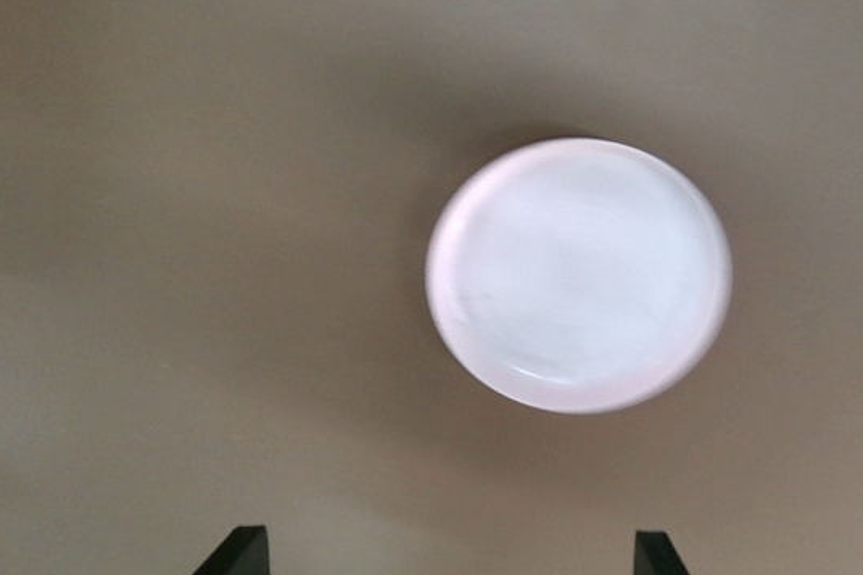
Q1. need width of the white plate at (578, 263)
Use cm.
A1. 18.8

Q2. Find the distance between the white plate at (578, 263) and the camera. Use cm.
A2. 40.4

